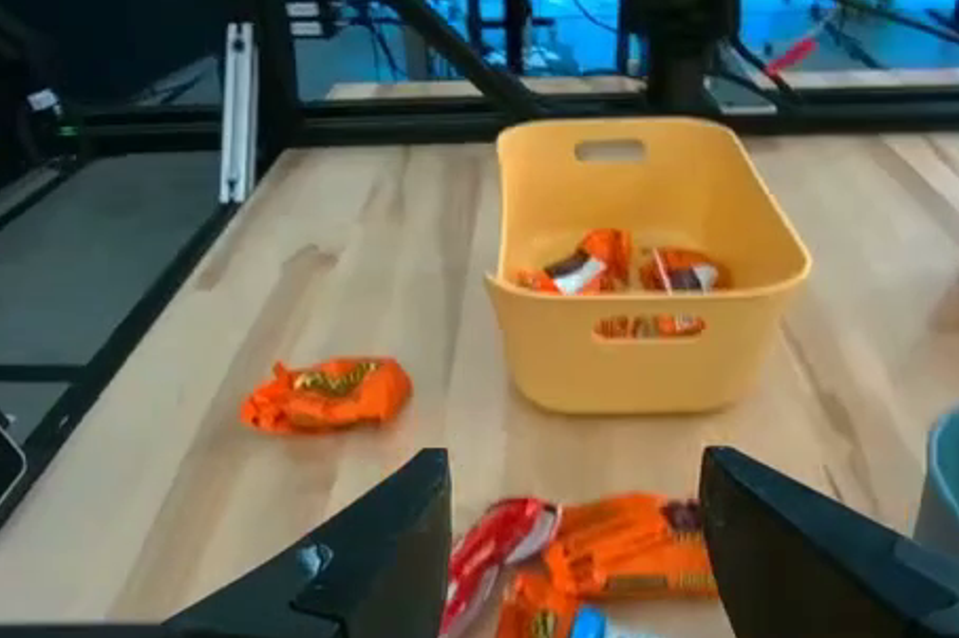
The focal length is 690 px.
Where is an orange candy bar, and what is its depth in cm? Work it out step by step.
Pixel: (336, 393)
Edges: (246, 402), (410, 386)
Apparent span = √((410 − 246)² + (402 − 386)²) = 165 px
True span ≈ 7.8 cm
Depth = focal length × true span ÷ apparent span = 690 × 7.8 ÷ 165 = 32.6 cm
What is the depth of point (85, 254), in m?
2.239
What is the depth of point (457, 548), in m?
0.251
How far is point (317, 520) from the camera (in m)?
0.292
